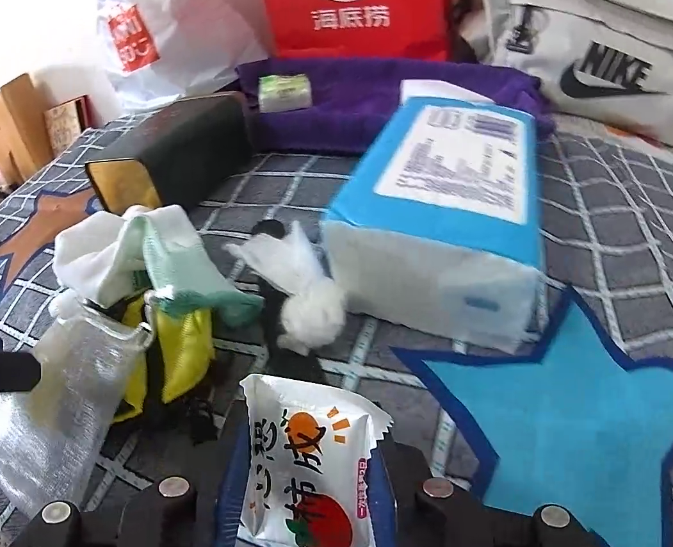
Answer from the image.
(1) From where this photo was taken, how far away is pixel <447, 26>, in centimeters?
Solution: ~39.6 centimeters
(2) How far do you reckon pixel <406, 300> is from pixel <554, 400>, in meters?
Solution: ~0.078 meters
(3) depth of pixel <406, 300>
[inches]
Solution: ~6.6 inches
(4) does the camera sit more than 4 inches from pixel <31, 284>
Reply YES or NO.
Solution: YES
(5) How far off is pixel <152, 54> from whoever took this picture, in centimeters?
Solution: ~42.0 centimeters
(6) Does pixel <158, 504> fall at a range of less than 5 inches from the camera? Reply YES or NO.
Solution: YES
